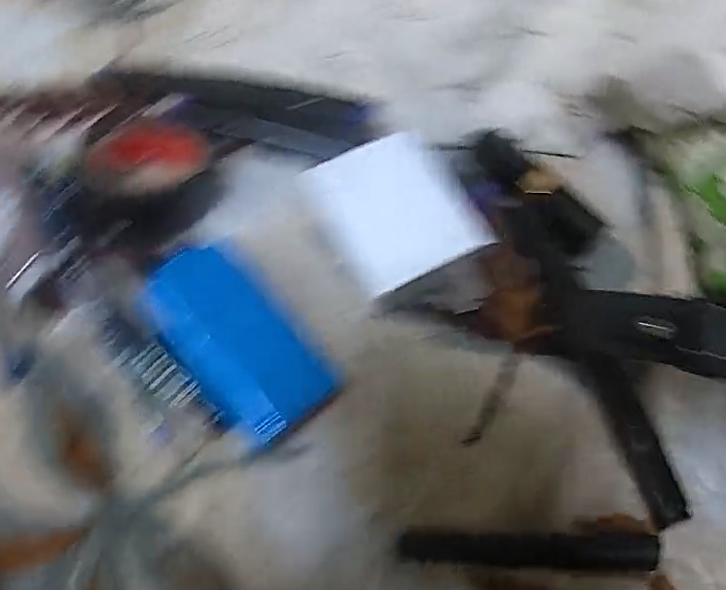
Of the spot at (242, 436) and the spot at (95, 154), nearest the camera position is the spot at (242, 436).
The estimated distance from the spot at (229, 121) to the spot at (606, 416) is 19.7 cm.
The spot at (442, 231) and the spot at (242, 436) sit about 9.7 cm from each other.
